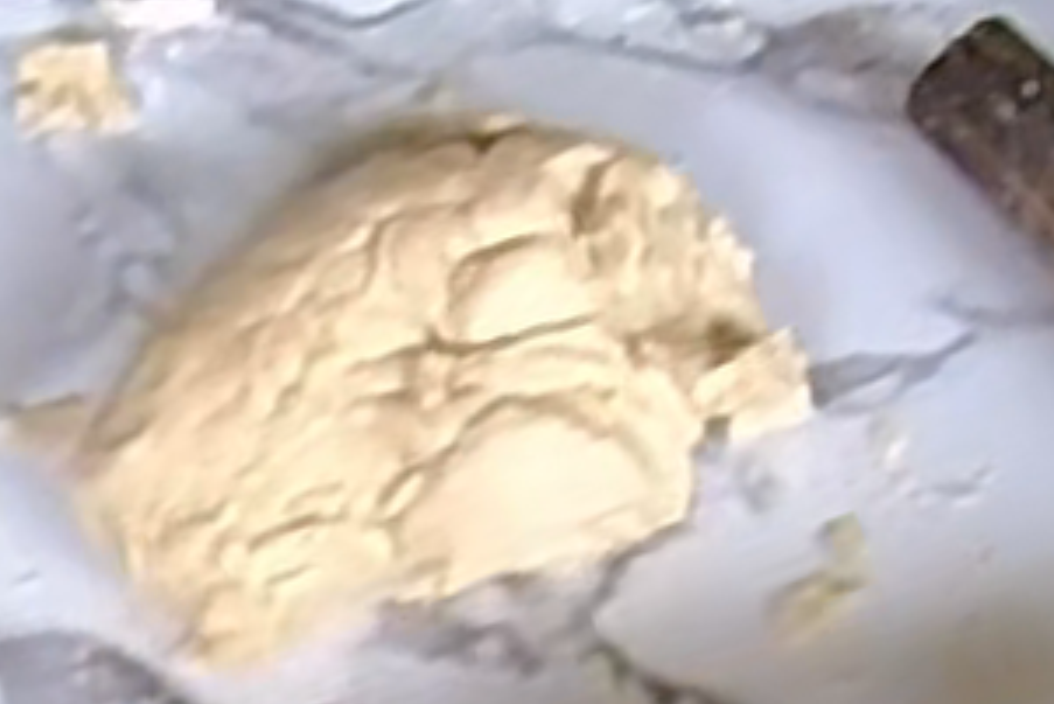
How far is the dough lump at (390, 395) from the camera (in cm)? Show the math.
Edge pixels: (109, 561), (726, 224)
Physical size ≈ 14.7 cm
Size in the image = √((726 − 109)² + (561 − 224)²) = 703 px
Focal length ≈ 2320 px
Distance = focal length × physical size / size in the image = 2320 × 14.7 / 703 = 48.5 cm
